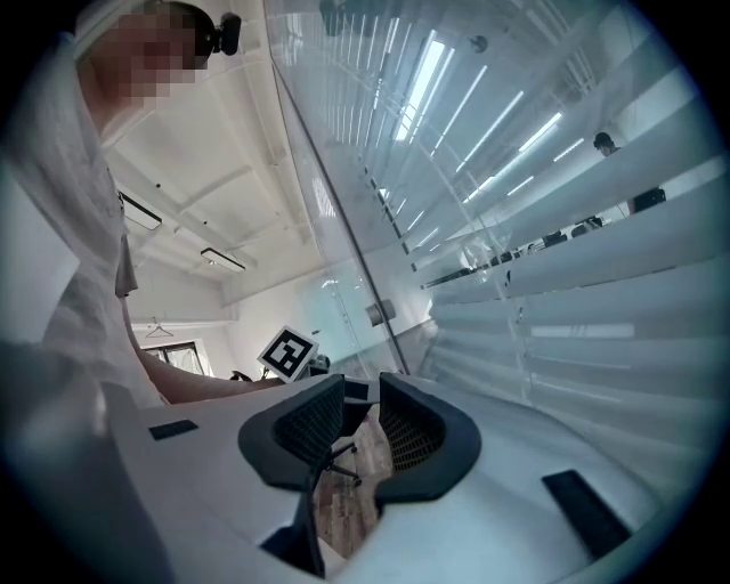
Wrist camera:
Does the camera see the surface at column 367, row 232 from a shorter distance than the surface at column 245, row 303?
Yes.
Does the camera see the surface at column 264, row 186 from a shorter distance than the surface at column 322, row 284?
Yes.
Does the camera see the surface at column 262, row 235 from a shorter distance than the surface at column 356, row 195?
No.
